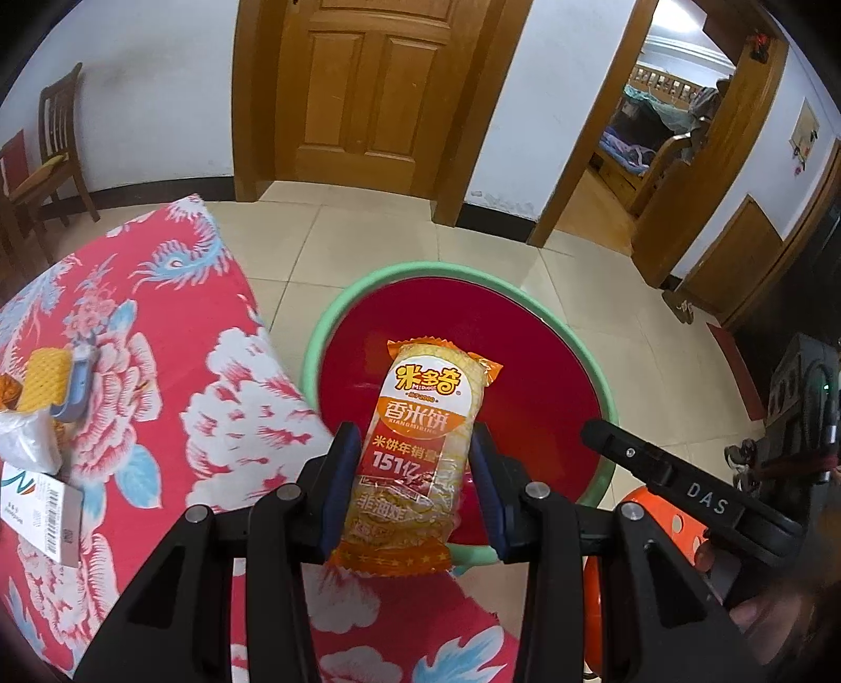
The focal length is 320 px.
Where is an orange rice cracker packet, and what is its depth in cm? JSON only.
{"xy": [429, 415], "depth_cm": 11.4}
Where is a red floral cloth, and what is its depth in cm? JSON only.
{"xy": [158, 368], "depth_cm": 15.6}
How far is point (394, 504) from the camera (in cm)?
9.6
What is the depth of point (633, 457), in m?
0.14
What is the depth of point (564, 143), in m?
0.98
